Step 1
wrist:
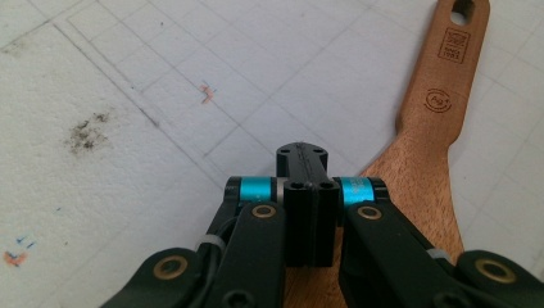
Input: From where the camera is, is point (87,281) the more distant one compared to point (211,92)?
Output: no
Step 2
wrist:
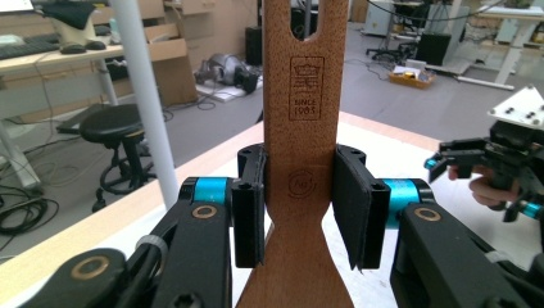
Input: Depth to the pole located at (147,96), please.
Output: Seen from the camera, the pole located at (147,96) lies at a depth of 0.24 m.
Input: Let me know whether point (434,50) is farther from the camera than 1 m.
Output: yes
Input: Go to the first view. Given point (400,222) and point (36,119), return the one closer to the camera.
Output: Of point (400,222) and point (36,119), the lower depth value goes to point (400,222).
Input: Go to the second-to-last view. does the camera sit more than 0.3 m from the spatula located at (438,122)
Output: no
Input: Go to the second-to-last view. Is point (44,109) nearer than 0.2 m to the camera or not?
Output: yes
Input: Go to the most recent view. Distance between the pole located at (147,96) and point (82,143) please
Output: As the crow flies, the pole located at (147,96) to point (82,143) is 1.96 m.
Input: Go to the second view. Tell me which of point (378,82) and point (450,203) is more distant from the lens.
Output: Checking point (378,82) against point (450,203), the farther from the camera turns out to be point (378,82).
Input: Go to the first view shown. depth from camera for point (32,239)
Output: Seen from the camera, point (32,239) lies at a depth of 0.11 m.
